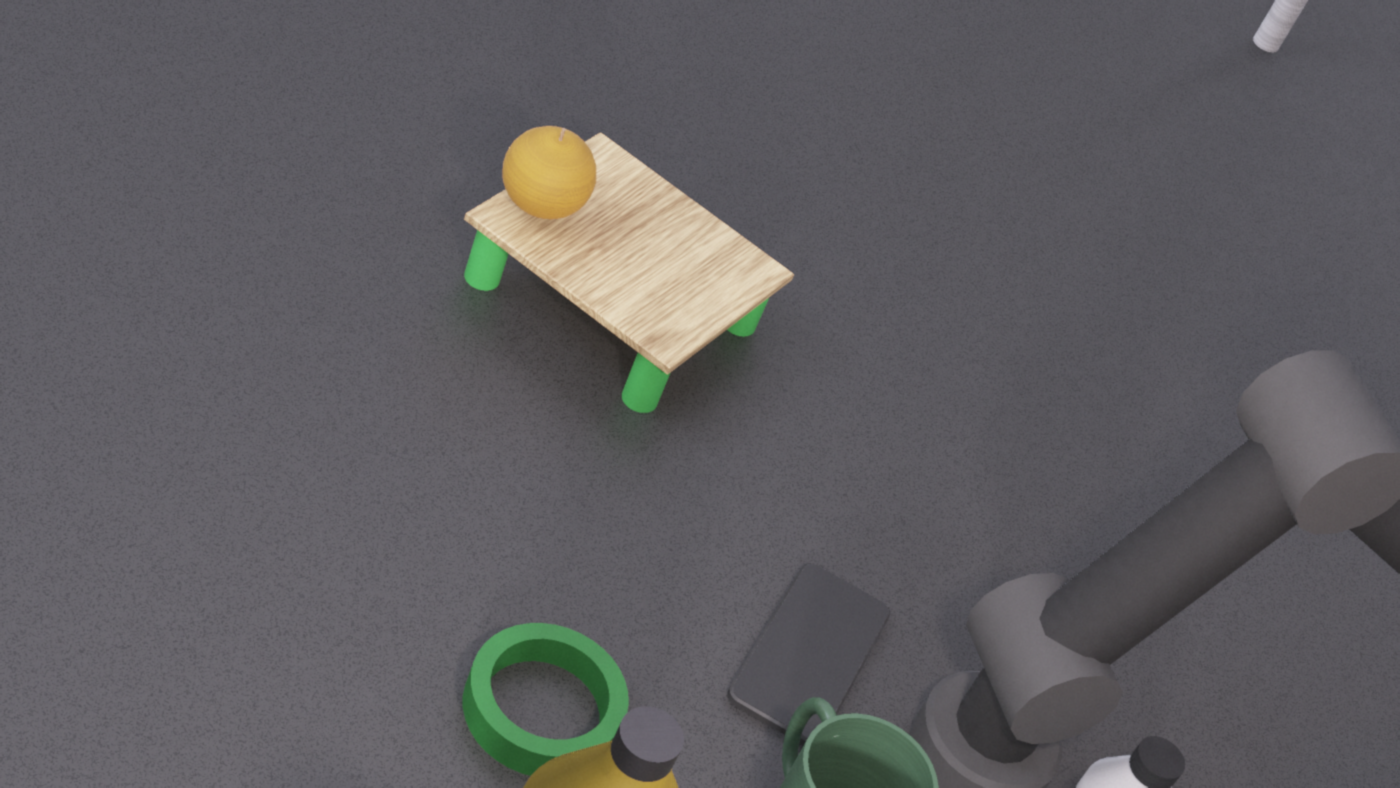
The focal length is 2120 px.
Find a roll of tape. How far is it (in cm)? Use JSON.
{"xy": [558, 653], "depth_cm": 135.2}
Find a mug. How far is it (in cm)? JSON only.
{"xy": [852, 752], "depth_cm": 128.2}
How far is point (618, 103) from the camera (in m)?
1.788
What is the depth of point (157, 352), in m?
1.443
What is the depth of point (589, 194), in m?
1.545
